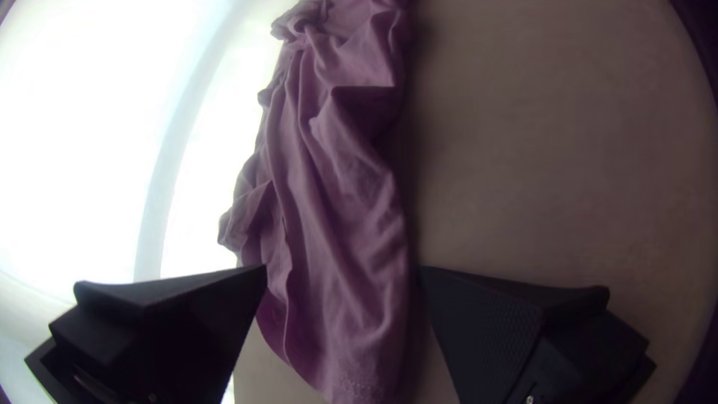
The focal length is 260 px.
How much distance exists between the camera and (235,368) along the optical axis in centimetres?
26.1

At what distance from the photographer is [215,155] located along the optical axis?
0.518m

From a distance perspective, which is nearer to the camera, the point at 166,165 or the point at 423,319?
the point at 423,319

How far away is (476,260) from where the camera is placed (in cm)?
8.9

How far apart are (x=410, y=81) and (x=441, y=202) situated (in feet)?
0.260

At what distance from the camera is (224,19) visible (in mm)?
575

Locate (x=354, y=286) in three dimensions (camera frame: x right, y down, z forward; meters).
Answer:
(0.007, 0.039, 0.124)

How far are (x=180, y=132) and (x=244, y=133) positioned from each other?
0.505 feet

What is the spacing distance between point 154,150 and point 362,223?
0.531m

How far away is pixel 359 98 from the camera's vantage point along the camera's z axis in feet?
0.444

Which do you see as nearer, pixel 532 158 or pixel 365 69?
pixel 532 158

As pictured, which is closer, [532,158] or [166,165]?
[532,158]

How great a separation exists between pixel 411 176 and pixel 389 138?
3.2cm

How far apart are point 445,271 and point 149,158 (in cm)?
58.0

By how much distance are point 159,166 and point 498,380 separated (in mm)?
600

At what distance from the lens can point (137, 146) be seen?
0.417 m

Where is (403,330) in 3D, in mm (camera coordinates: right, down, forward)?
(28, 56, 105)

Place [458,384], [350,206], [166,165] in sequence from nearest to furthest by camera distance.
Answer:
[458,384] < [350,206] < [166,165]

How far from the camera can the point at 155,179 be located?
1.432ft

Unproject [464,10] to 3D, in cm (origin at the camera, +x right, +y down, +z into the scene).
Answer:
(7.6, -12.2, 11.1)

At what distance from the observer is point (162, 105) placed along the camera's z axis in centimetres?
46.0

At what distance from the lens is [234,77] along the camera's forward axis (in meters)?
0.576

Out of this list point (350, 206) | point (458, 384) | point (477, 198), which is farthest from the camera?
point (350, 206)
